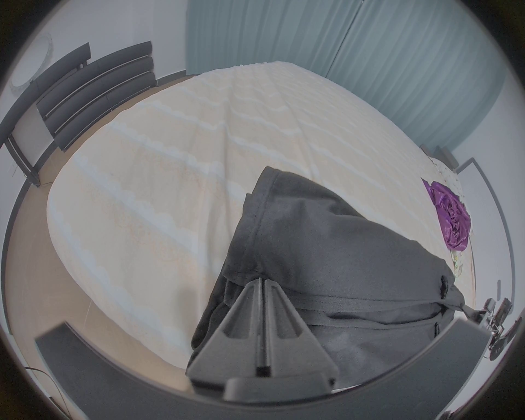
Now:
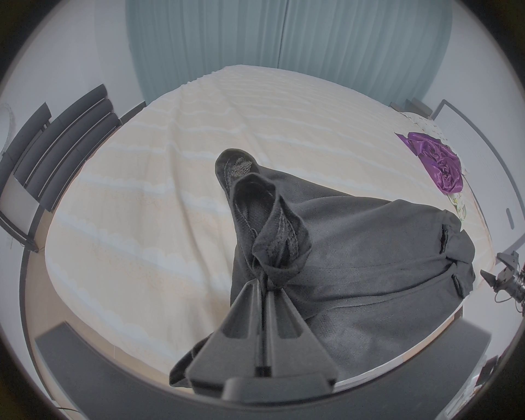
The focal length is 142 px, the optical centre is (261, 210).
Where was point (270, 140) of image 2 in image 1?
[319, 153]
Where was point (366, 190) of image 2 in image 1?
[390, 228]
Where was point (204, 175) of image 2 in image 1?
[255, 168]
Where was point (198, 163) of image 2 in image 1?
[250, 154]
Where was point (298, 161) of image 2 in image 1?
[341, 182]
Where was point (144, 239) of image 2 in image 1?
[181, 218]
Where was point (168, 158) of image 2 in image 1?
[218, 138]
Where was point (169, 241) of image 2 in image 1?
[210, 227]
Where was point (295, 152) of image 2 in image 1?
[339, 173]
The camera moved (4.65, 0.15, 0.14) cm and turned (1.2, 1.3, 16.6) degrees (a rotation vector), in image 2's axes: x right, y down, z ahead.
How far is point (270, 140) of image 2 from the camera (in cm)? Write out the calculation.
Same point in image 1: (319, 153)
Lens distortion: too large to triangulate
Depth by eye ≈ 21.7 cm
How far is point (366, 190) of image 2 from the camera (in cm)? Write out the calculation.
Same point in image 1: (390, 228)
Lens distortion: too large to triangulate
Depth by eye ≈ 18.5 cm
